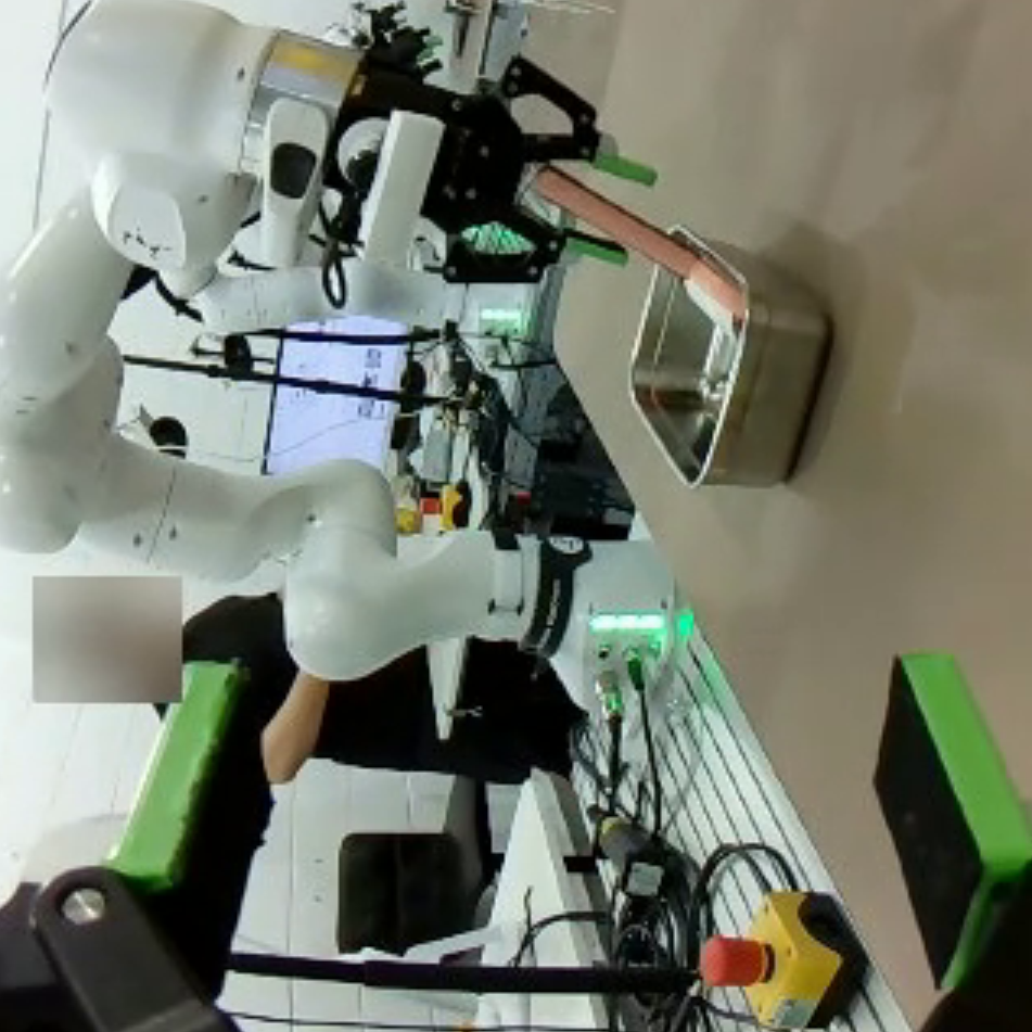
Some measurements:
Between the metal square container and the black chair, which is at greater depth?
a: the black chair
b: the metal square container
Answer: a
